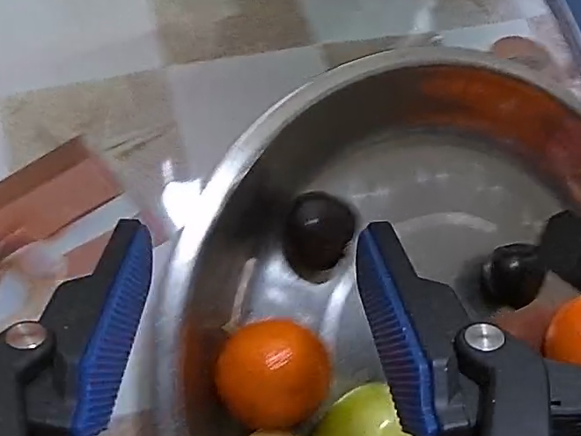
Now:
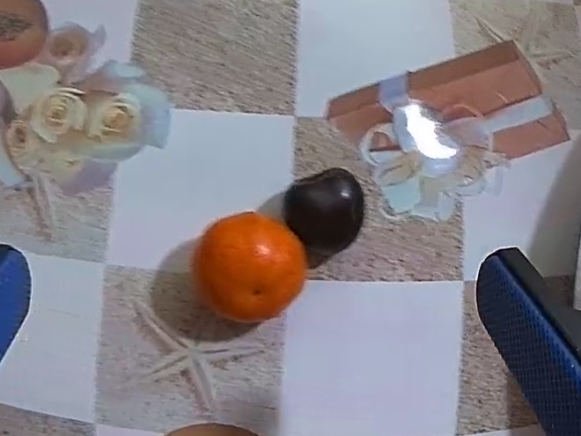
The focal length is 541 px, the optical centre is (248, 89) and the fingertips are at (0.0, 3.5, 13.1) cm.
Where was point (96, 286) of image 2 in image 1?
out of view
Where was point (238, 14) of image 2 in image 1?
out of view
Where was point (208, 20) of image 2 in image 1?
out of view
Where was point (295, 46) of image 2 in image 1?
out of view
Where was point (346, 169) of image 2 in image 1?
out of view
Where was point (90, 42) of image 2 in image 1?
out of view
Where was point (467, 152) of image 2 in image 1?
[34, 285]
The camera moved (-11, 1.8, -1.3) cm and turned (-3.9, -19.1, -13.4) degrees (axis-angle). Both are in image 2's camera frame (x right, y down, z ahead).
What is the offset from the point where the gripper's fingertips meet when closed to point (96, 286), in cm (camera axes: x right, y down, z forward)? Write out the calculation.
Match in image 1: out of view, so can't triangulate
Depth by eye: about 18.0 cm
Right of the camera: about -5.5 cm
Down from the camera: about 7.1 cm
From the fingertips = (right, down, depth) - fingertips = (-5.5, 7.1, 18.0) - (0.0, 3.5, 13.1) = (-5.5, 3.6, 4.9) cm
Between the fingers? no
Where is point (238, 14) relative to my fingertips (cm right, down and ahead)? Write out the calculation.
Match in image 1: out of view, so can't triangulate
Depth by eye: about 21.5 cm
Right of the camera = (x - centre x) * depth / focal length = (238 - 248) * 21.5 / 541 = -0.4 cm
Down from the camera = (y - centre y) * depth / focal length = (14 - 89) * 21.5 / 541 = -3.0 cm
From the fingertips = (right, down, depth) - fingertips = (-0.4, -3.0, 21.5) - (0.0, 3.5, 13.1) = (-0.4, -6.5, 8.4) cm
Between the fingers? no
